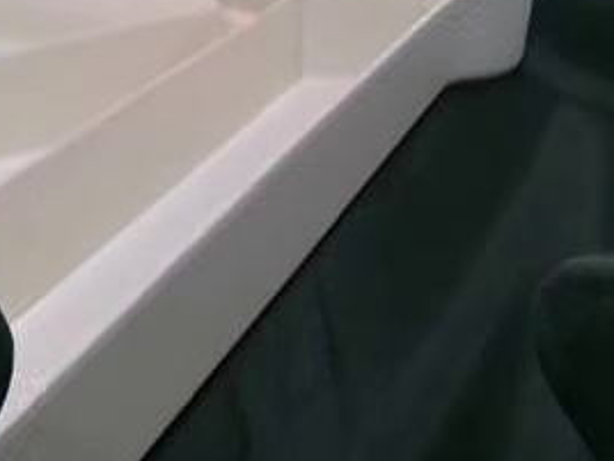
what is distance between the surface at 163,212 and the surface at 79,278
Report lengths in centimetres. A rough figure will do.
3 centimetres
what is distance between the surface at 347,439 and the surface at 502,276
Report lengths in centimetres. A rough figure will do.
6 centimetres
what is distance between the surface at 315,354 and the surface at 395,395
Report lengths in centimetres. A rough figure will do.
2 centimetres
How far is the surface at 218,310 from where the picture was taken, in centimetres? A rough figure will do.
19 centimetres
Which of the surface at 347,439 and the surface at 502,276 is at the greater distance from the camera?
The surface at 502,276
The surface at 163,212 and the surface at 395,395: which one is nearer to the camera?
The surface at 395,395
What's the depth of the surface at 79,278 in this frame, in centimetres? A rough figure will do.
20 centimetres
